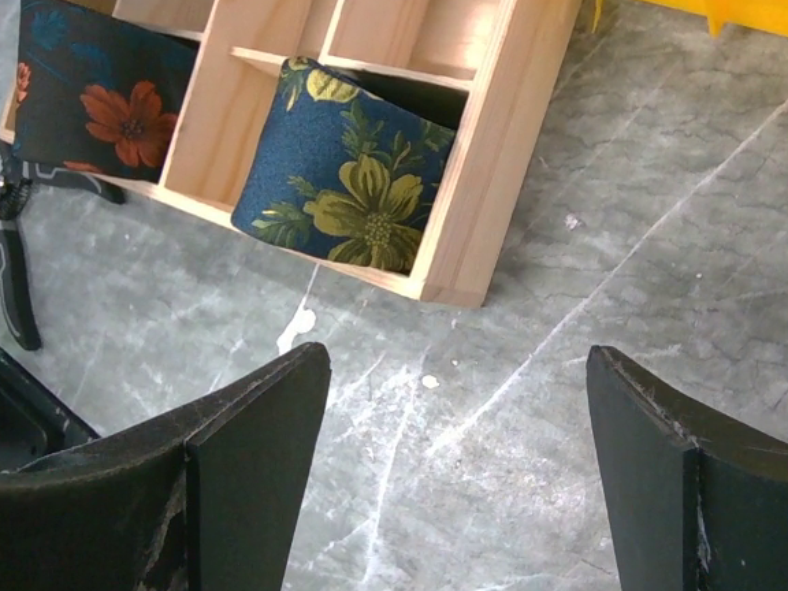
Q1. how far in front of the tool tip is the wooden organizer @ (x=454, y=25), along the approach
I need it in cm. Reply in plain English.
A1. Looking down the gripper's axis, the fingertips are behind the wooden organizer by 19.3 cm.

Q2. In which direction and by how much should the end effector translate sideways to align with the wooden organizer, in cm? Reply in plain English.
A2. Measured left/right from the fingertips, the wooden organizer sits 0.7 cm left.

